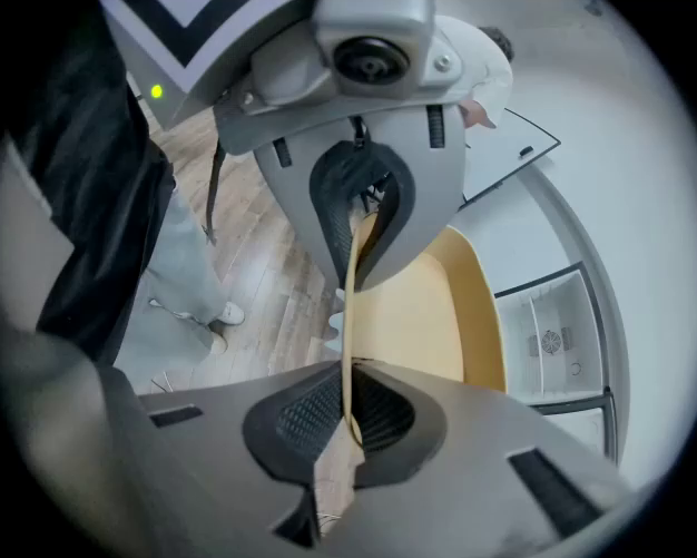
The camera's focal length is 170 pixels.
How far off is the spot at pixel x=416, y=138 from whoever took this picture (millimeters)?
Roughly 62 millimeters.
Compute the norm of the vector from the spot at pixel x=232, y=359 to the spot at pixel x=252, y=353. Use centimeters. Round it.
~12 centimeters
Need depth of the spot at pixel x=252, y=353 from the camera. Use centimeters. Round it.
82 centimeters, roughly.
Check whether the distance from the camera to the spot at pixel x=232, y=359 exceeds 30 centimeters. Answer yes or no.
yes
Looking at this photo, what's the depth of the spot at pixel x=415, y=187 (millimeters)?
The spot at pixel x=415, y=187 sits about 78 millimeters away.
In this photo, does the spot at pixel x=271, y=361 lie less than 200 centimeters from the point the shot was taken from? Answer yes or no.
yes
